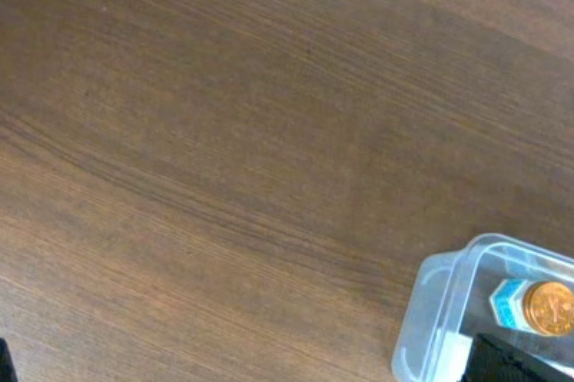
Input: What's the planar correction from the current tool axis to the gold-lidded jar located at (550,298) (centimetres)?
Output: It's 22.5 centimetres to the right and 14.5 centimetres down in the gripper's frame.
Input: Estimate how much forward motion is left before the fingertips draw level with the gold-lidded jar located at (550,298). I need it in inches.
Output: Around 8.0 inches forward.
